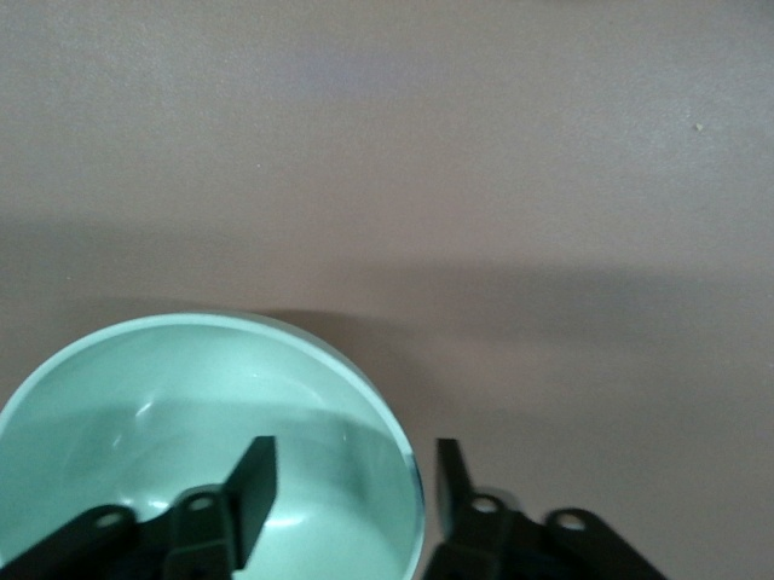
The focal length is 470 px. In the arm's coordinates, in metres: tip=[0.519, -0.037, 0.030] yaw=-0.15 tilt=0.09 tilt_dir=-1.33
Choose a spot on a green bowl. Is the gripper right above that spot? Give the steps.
Green bowl: at (140, 413)
Where the gripper would land: (360, 433)
Error right in the picture: about -0.086 m
Error up in the picture: about 0.009 m
Picture right, in the arm's axes = (cos(yaw), sin(yaw)) = (cos(-0.15), sin(-0.15)) = (0.989, -0.149)
Picture up, in the arm's axes = (-sin(yaw), cos(yaw)) = (0.149, 0.989)
Move = error right * picture right + error up * picture up = -0.086 * (0.989, -0.149) + 0.009 * (0.149, 0.989) = (-0.084, 0.022) m
Target = tip + move = (0.519, -0.037) + (-0.084, 0.022) = (0.435, -0.015) m
Length of the move = sqrt((-0.084)^2 + 0.022^2) = 0.087 m
Lined up (within 0.02 m)? 0.087 >= 0.02, so no
